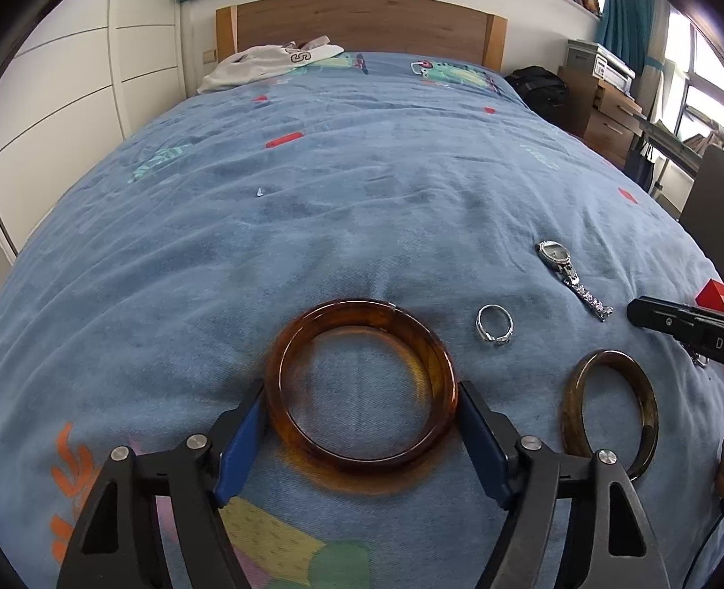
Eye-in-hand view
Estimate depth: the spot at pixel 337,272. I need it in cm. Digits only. 14.2
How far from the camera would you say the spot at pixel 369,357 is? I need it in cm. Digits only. 11.5
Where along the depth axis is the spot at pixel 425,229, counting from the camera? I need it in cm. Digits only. 16.8
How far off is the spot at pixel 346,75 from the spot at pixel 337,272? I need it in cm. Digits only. 99.9
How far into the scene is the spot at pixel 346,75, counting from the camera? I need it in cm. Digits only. 79.7
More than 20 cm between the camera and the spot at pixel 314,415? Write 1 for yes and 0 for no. 0
